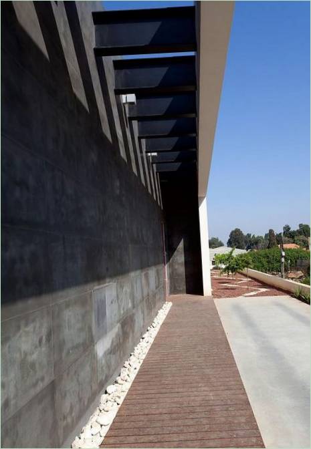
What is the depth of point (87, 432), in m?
3.26
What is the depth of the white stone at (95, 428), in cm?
335.0
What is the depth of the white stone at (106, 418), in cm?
356.4
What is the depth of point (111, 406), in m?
3.86
